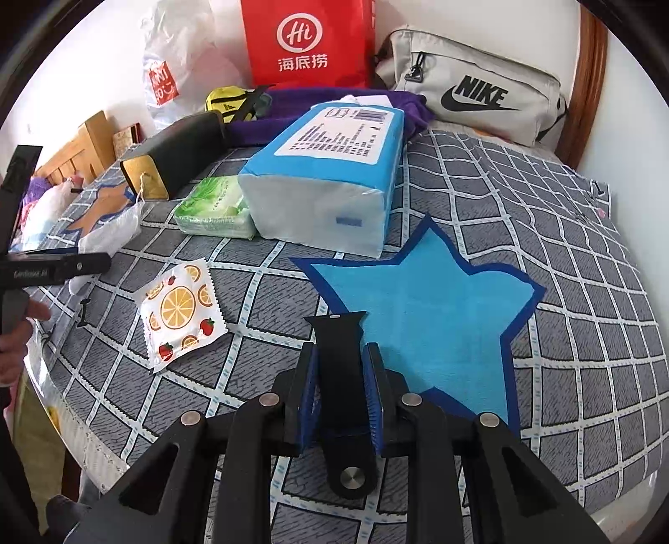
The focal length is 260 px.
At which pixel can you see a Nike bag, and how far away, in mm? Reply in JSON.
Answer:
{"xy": [473, 96], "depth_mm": 301}

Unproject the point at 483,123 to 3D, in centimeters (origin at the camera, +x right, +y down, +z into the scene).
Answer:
(25.0, -28.1, 33.1)

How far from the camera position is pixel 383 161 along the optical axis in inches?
5.38

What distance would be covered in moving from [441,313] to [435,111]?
396 millimetres

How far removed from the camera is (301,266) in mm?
159

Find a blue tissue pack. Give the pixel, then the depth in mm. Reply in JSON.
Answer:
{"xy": [326, 176], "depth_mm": 128}

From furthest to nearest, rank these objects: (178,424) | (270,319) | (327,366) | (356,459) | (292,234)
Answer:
(292,234) → (270,319) → (327,366) → (356,459) → (178,424)

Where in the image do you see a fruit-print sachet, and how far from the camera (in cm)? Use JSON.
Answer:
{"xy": [180, 310], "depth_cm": 13.6}

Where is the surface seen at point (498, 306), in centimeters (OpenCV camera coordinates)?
(9.3, 1.3, 13.0)

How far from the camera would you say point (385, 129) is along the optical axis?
165 mm

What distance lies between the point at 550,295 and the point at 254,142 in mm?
345

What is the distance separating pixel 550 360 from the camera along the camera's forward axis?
110 millimetres

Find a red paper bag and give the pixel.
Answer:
(307, 42)

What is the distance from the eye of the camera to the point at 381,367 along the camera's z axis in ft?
0.310

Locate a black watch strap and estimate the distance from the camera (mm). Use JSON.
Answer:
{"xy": [341, 377], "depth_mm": 111}

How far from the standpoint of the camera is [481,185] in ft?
0.697

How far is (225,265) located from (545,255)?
245 millimetres

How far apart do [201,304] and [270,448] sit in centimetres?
10.7

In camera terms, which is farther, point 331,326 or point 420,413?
point 331,326

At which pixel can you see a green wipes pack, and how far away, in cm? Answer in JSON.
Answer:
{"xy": [215, 209], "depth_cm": 16.8}

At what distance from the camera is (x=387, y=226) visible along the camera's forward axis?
0.544 ft

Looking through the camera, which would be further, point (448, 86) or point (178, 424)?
point (448, 86)

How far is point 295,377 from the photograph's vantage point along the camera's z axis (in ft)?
0.290
